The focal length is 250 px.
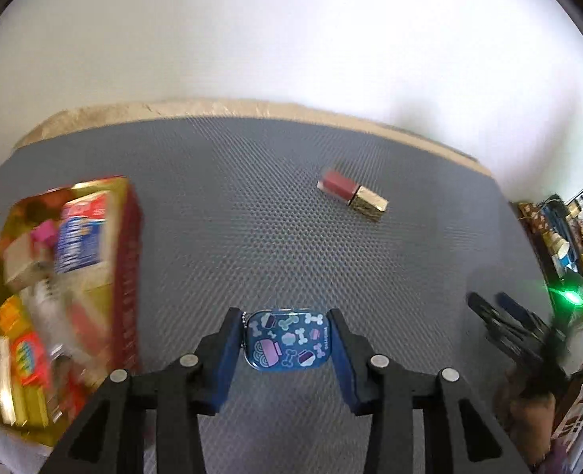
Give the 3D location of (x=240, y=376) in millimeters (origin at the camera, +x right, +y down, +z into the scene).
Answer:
(-43, 117, 180)

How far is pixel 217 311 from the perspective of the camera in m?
0.21

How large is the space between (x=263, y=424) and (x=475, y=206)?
522 mm

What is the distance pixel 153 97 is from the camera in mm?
364

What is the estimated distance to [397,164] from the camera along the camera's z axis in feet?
1.29

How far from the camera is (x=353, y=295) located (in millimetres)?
244

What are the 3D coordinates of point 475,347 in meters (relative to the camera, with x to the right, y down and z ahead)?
(0.251, 0.146, 0.237)

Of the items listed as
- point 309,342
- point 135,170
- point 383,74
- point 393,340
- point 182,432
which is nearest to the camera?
point 182,432

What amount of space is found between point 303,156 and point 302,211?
104 mm

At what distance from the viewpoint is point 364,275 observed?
0.853 feet

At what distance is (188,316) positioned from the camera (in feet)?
0.65

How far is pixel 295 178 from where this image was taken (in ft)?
1.04

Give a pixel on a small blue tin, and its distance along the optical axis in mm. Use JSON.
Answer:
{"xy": [288, 342], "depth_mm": 98}

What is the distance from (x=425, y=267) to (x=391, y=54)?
385mm

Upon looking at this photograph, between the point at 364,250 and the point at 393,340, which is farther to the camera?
the point at 364,250

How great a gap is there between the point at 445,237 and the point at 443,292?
9.9 cm

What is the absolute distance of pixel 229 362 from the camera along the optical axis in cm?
8.0

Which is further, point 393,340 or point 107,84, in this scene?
point 107,84
